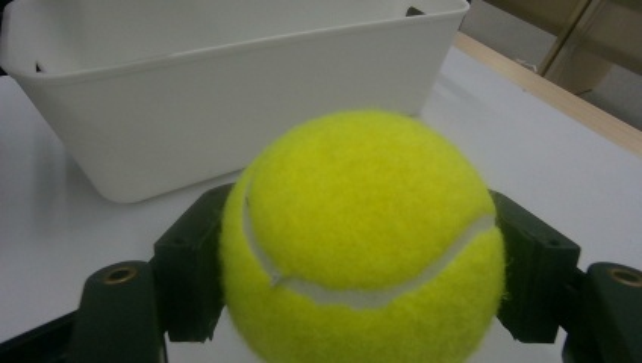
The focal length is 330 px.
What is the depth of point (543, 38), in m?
2.167
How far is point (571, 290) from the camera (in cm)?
6.6
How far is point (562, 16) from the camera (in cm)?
135.2
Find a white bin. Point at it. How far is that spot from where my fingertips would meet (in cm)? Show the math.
Where the fingertips would meet: pixel (346, 206), depth: about 11.2 cm
White bin: pixel (228, 113), depth: about 19.1 cm
Ahead = object depth - fingertip depth = 19.1 - 11.2 = 7.9 cm
Right of the fingertips: about -6.2 cm
Down from the fingertips: about -4.8 cm
Straight-line distance = sqrt(ahead^2 + right^2 + down^2) = sqrt(7.9^2 + (-6.2)^2 + (-4.8)^2) = 11.1 cm
